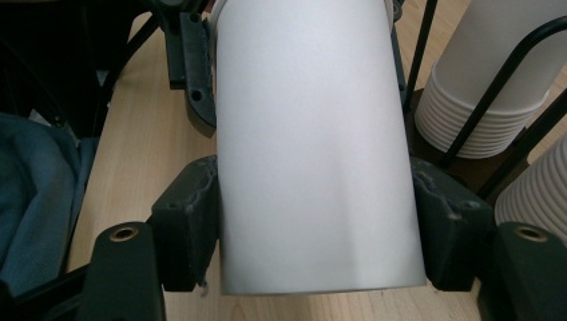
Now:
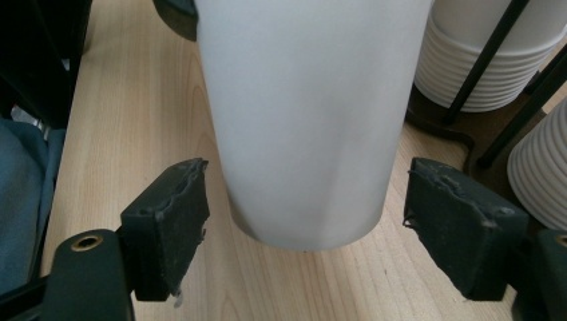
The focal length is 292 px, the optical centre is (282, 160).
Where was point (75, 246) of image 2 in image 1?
on the gripper
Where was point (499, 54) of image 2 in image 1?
[489, 112]
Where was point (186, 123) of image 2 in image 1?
[210, 144]
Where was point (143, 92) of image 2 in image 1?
[172, 112]
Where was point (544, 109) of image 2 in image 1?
[528, 160]
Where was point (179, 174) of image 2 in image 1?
on the gripper
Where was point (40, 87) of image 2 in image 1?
[75, 97]
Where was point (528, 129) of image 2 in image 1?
[515, 177]
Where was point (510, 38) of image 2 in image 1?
[498, 100]
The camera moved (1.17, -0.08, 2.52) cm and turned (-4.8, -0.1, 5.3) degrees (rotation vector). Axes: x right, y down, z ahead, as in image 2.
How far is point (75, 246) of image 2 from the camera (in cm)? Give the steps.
Match in image 1: it moves with the camera, so can't triangulate
Depth by eye ≈ 6.4 cm
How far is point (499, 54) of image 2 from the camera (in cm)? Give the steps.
Match in image 1: (489, 112)
Lens distortion: small
With the camera's turn undone = (489, 112) rotated by (4.8, 0.1, -5.3) degrees = (487, 67)
Disparity in y = 67 − 54 = 13 px
Pixels from centre = 67 − 160 = -93 px
Depth = (focal length × move down − pixels from centre × move ahead) / disparity = (292 × (-0.08) − (-93) × 2.52) / 13 = (-23.36 − (-234.36)) / 13 = 211 / 13 = 16.2 cm
